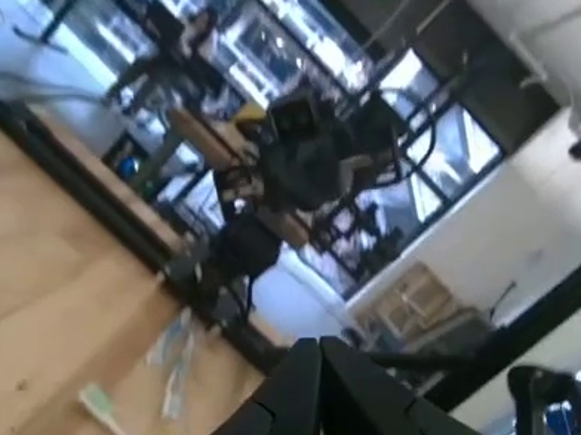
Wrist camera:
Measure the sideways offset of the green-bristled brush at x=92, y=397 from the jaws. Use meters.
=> My estimate is 0.165 meters to the left.
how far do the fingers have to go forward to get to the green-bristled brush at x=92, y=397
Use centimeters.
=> Approx. 24.0 centimeters.
